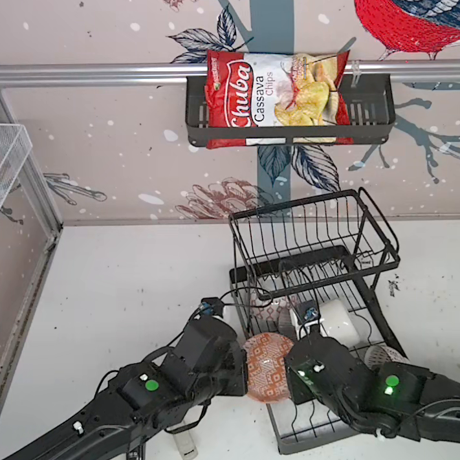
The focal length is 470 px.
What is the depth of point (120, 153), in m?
1.128
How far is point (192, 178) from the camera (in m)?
1.174
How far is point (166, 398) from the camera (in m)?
0.548
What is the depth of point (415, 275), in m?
1.113
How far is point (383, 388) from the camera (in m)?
0.555
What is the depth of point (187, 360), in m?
0.588
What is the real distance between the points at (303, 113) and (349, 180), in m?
0.350
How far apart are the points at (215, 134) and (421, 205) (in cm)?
63.2
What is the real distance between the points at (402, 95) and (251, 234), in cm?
45.4
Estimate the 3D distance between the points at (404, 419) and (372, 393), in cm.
5.1
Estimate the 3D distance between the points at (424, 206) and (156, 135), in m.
0.717
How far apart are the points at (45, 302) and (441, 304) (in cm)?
90.9
